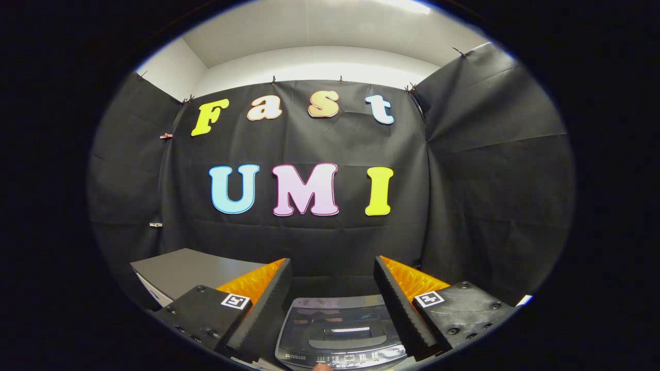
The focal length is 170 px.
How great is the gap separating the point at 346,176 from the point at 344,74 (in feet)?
2.66

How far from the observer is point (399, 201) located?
2.689 feet

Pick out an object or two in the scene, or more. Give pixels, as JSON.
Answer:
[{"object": "small grey top-loading washing machine", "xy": [340, 330]}]

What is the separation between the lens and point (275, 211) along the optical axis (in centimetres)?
74.7

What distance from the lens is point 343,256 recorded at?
2.539ft

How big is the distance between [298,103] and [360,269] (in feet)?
3.48

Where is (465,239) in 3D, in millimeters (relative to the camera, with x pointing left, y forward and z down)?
(-674, 640, 280)

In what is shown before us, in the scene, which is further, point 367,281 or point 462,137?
point 367,281

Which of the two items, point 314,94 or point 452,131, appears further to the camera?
point 314,94

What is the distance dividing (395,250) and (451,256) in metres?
0.35

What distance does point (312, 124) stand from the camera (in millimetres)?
787

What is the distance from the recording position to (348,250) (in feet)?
2.55

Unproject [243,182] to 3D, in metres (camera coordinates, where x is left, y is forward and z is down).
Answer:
(0.435, 0.733, -0.054)

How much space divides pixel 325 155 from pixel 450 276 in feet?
3.39

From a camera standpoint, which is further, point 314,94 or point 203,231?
point 314,94

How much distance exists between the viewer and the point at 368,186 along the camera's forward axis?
0.80m

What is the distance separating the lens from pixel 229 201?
716 mm

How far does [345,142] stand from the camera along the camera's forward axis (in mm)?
798
